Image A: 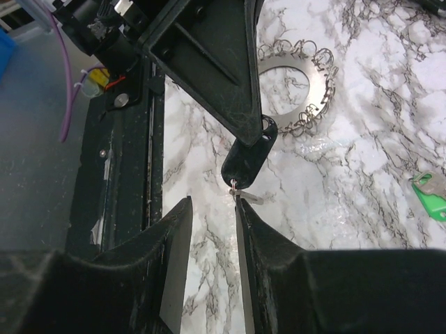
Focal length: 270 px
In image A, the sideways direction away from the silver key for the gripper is left.
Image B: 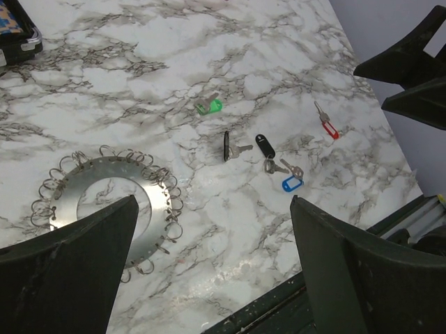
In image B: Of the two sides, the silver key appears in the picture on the right.
